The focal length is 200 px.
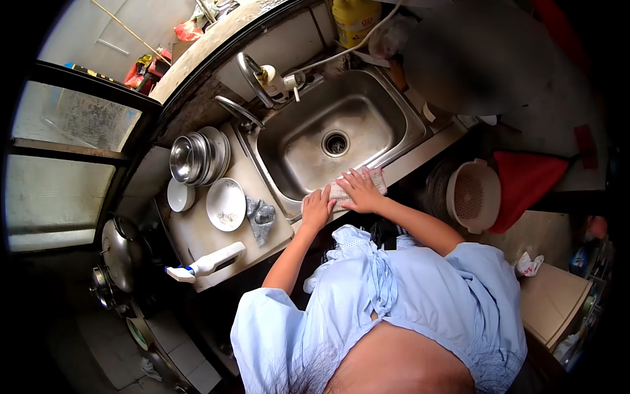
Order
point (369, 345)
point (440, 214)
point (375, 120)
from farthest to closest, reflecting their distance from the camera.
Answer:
point (375, 120), point (440, 214), point (369, 345)

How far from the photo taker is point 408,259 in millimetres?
253

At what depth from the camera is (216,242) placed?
65.4 centimetres

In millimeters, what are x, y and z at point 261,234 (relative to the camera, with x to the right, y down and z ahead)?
(-155, 117, 576)

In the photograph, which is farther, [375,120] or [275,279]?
[375,120]

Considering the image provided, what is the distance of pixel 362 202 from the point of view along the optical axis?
509 millimetres

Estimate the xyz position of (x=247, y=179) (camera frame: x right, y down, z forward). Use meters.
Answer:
(-0.212, -0.048, 0.616)

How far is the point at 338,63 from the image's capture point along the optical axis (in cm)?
51.5

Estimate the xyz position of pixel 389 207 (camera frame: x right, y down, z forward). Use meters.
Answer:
(0.176, 0.030, 0.449)

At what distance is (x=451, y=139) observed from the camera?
19.56 inches

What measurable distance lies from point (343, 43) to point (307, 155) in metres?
0.451

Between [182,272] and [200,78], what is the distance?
51.7 centimetres

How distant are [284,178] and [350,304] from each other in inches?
24.42

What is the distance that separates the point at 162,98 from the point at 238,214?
1.592ft

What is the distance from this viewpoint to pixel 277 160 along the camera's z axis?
798 mm

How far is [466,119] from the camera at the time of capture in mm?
421

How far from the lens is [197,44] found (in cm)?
46.5

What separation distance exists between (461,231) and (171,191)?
3.602 feet

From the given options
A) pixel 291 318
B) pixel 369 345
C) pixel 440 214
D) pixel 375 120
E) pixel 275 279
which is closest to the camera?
pixel 369 345

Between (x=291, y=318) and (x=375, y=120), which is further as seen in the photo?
(x=375, y=120)

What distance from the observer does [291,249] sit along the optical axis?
1.437 feet

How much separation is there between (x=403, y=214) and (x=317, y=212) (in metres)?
0.220
